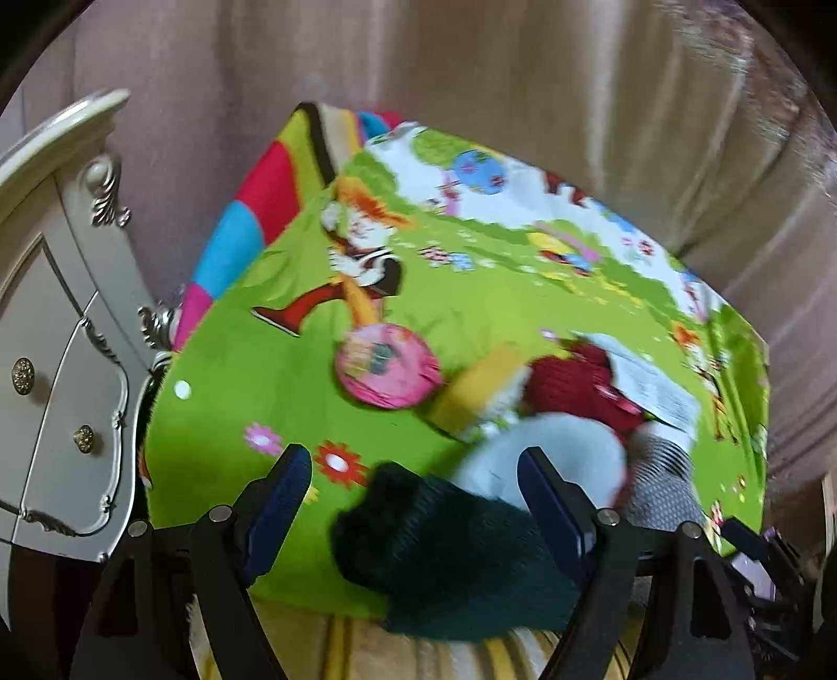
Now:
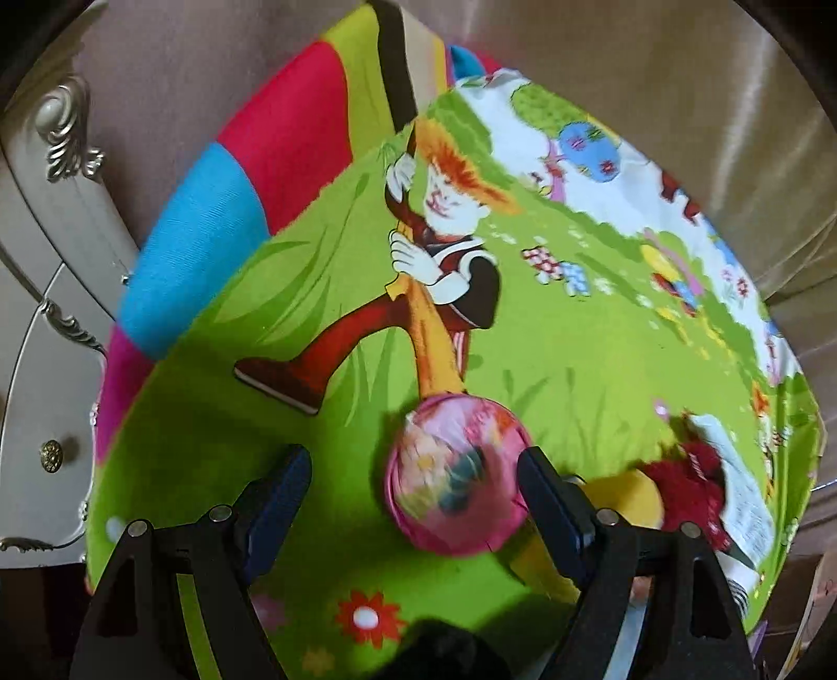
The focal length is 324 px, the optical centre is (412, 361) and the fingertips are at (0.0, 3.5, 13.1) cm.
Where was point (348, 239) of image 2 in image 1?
[305, 251]
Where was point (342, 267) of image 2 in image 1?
[304, 265]
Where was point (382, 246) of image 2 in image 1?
[324, 256]
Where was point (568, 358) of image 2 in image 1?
[456, 306]
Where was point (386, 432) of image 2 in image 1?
[338, 348]
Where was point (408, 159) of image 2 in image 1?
[335, 204]
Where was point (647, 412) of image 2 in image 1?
[534, 335]
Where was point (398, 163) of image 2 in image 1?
[328, 207]
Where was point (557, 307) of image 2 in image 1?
[446, 279]
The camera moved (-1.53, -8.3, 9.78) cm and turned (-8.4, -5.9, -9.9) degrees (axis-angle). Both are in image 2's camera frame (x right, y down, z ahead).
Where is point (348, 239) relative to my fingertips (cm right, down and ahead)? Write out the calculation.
In image 1: (305, 251)
Lens distortion: too large to triangulate
Depth by eye ≈ 14.4 cm
Right of the camera ≈ -3.0 cm
Down from the camera ≈ -5.8 cm
Offset = (right, down, depth) − fingertips = (-3.0, -5.8, 14.4) − (0.0, 3.5, 13.1) = (-3.0, -9.3, 1.3) cm
Would closing now pinch that exact spot? no
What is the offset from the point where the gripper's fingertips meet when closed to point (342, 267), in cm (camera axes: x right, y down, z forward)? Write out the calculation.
In image 1: (304, 265)
Lens distortion: too large to triangulate
Depth by eye ≈ 14.4 cm
Right of the camera ≈ -3.2 cm
Down from the camera ≈ -4.4 cm
Offset = (right, down, depth) − fingertips = (-3.2, -4.4, 14.4) − (0.0, 3.5, 13.1) = (-3.2, -7.9, 1.3) cm
Would closing now pinch that exact spot? no
